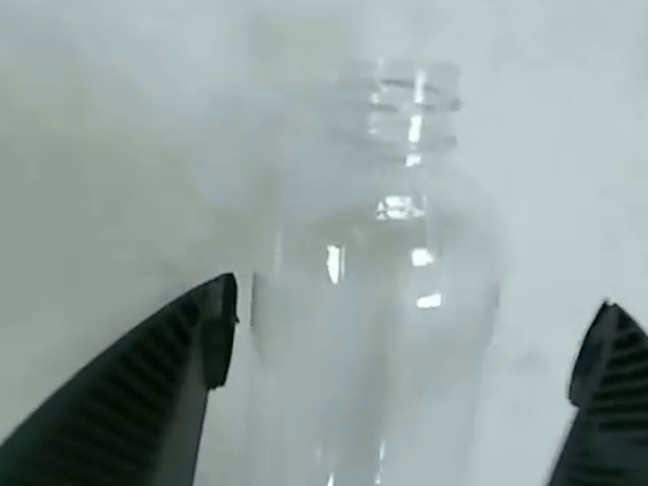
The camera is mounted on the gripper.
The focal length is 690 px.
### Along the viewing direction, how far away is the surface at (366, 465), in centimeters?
15.4 cm

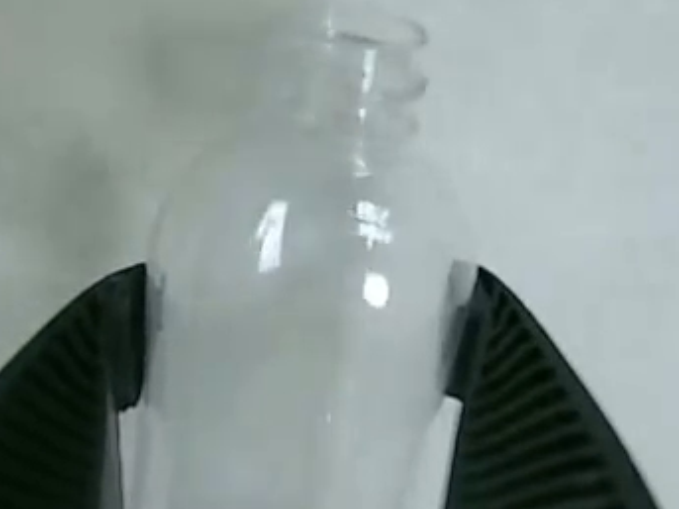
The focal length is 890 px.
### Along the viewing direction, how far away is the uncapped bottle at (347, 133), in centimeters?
13.4 cm

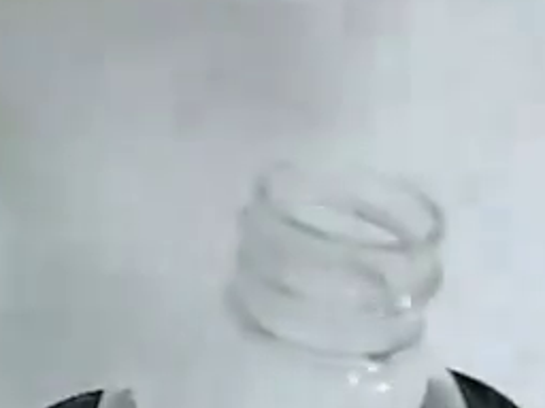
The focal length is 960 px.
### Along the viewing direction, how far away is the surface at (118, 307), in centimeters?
17.3 cm

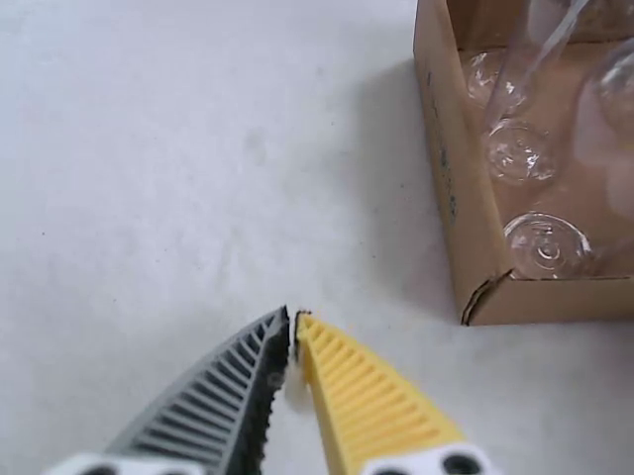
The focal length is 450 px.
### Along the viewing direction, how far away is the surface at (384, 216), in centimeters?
19.1 cm

